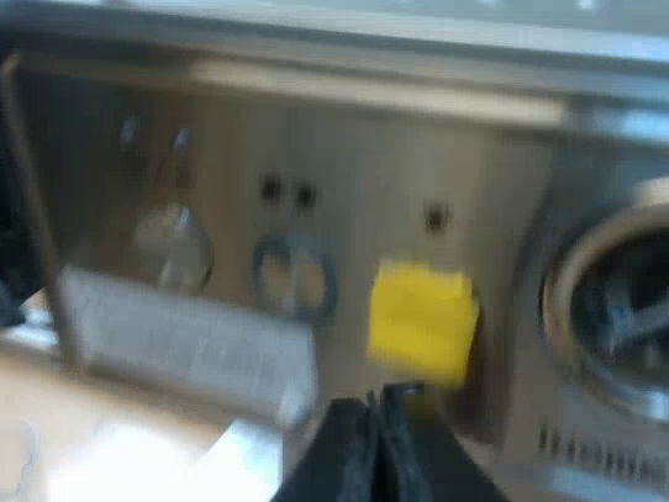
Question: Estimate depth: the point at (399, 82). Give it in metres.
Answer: Around 0.127 metres.

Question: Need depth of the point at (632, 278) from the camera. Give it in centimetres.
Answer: Around 12.4 centimetres.

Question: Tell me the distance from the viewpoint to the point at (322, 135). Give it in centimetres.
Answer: Around 13.6 centimetres.

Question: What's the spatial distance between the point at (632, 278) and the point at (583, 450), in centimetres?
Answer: Around 3.8 centimetres.

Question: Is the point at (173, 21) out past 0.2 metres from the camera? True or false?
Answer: False.

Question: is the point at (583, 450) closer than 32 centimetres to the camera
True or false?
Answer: True.

